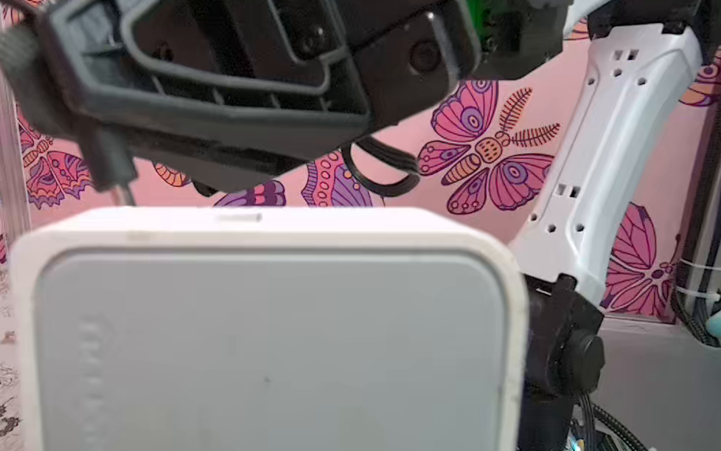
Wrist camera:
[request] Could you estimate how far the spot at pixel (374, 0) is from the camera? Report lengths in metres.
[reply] about 0.132 m
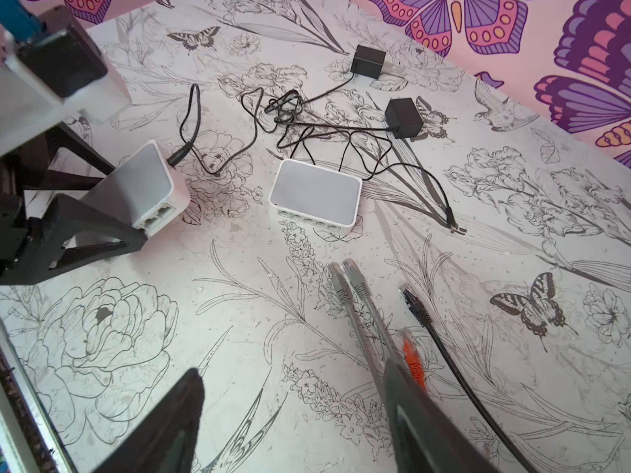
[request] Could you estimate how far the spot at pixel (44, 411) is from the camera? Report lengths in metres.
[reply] about 0.216 m
